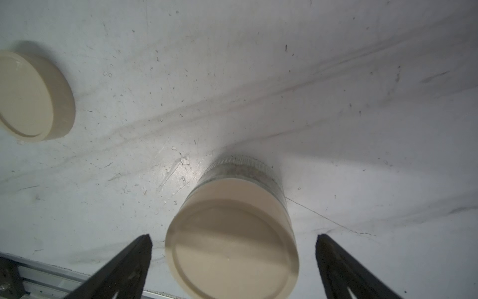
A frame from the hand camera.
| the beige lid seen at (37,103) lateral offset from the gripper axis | left by 18.4 cm |
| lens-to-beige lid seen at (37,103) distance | 15.6 cm |
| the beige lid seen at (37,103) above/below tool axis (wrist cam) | up by 5.4 cm |
